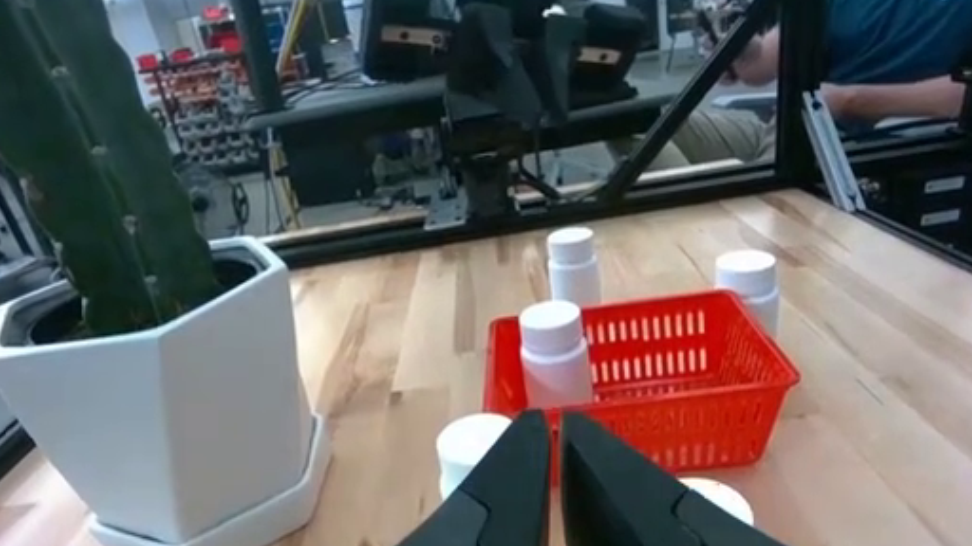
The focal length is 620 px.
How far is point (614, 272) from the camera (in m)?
0.608
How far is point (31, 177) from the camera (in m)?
0.265
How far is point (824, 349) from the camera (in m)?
0.423
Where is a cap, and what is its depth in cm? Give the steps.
Pixel: (553, 330)
Edges: (521, 327), (581, 327)
Apparent size = 581 - 521 = 60 px
Physical size ~ 3.3 cm
Depth = focal length * physical size / apparent size = 620 * 3.3 / 60 = 34.1 cm
